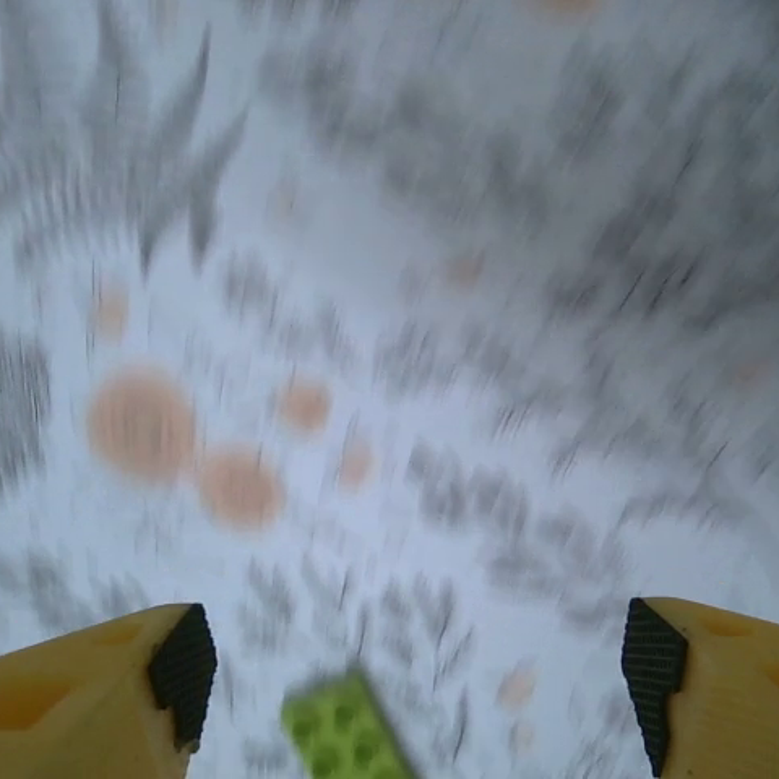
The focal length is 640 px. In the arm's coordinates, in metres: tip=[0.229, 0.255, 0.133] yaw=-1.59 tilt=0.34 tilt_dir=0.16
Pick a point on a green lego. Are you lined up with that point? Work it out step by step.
Green lego: pixel (341, 732)
Spot straight below the gripper: (438, 457)
Error right in the image ≈ -0.035 m
Error up in the image ≈ -0.098 m
Image right, in the arm's axes = (cos(yaw), sin(yaw)) = (cos(-1.59), sin(-1.59)) = (-0.019, -1.000)
Image up, in the arm's axes = (-sin(yaw), cos(yaw)) = (1.000, -0.019)
Move = error right * image right + error up * image up = -0.035 * (-0.019, -1.000) + (-0.098) * (1.000, -0.019) = (-0.097, 0.037) m
New position = tip + move = (0.229, 0.255) + (-0.097, 0.037) = (0.132, 0.292) m
Distance to move = sqrt((-0.097)^2 + 0.037^2) = 0.104 m
Lined up (within 0.02 m)? 0.104 >= 0.02, so no
